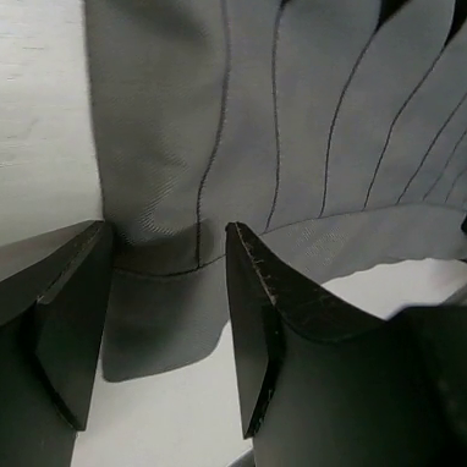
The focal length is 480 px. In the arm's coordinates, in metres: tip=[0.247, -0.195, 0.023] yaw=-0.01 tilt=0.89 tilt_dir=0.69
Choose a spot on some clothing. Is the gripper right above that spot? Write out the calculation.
Clothing: at (316, 64)
Going straight down, the gripper lands at: (162, 230)
Gap right in the image ≈ 0.076 m
Gap up in the image ≈ 0.045 m
Image right, in the arm's axes = (cos(yaw), sin(yaw)) = (cos(-0.01), sin(-0.01)) = (1.000, -0.010)
Image up, in the arm's axes = (-sin(yaw), cos(yaw)) = (0.010, 1.000)
Move = gap right × image right + gap up × image up = 0.076 × (1.000, -0.010) + 0.045 × (0.010, 1.000) = (0.076, 0.044) m
Target = tip + move = (0.247, -0.195) + (0.076, 0.044) = (0.323, -0.151) m
Distance to move = √(0.076² + 0.044²) = 0.088 m
Lined up (within 0.02 m)? 0.088 ≥ 0.02, so no
